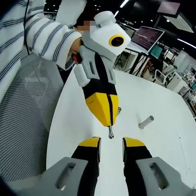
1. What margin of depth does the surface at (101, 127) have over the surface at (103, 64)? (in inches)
3.8
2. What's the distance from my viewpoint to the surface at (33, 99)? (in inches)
7.7
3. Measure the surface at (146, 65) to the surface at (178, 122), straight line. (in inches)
77.0
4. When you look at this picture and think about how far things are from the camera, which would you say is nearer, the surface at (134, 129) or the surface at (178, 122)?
surface at (134, 129)
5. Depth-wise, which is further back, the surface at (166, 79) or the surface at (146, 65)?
surface at (166, 79)
